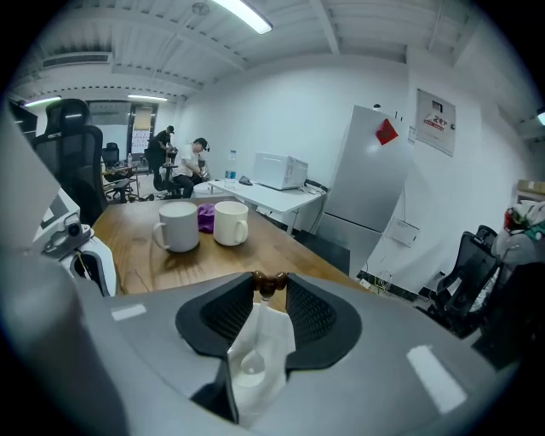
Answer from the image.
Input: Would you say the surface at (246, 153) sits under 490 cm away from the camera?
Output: Yes.
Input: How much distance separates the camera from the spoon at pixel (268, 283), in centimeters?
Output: Approximately 9.6 cm.
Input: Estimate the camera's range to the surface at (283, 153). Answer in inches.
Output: Approximately 65.2 in.
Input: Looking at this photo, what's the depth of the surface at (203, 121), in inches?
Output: Approximately 101.0 in.
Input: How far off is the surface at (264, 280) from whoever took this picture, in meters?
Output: Approximately 0.096 m.
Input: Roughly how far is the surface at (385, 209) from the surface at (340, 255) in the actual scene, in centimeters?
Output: Approximately 47.7 cm.
